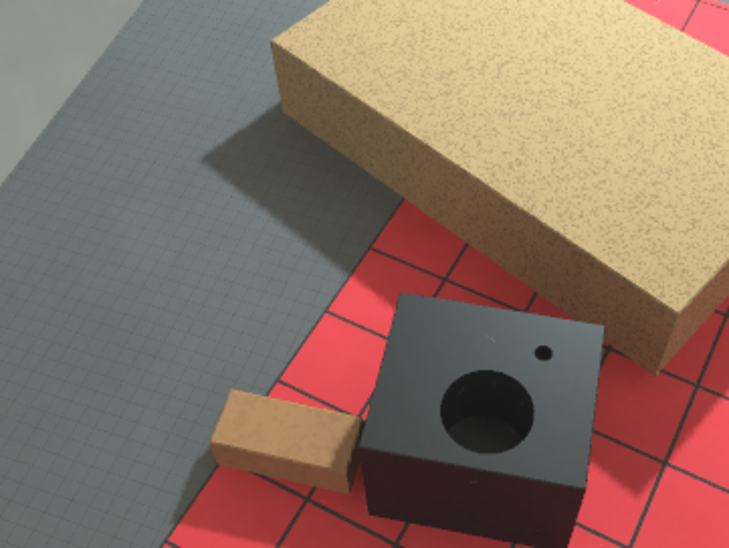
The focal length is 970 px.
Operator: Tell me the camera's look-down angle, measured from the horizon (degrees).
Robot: 54°
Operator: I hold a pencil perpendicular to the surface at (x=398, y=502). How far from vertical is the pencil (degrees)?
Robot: 90°
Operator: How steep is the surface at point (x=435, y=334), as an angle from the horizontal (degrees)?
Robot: 0°
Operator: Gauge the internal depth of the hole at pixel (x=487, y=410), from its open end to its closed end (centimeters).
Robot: 4cm
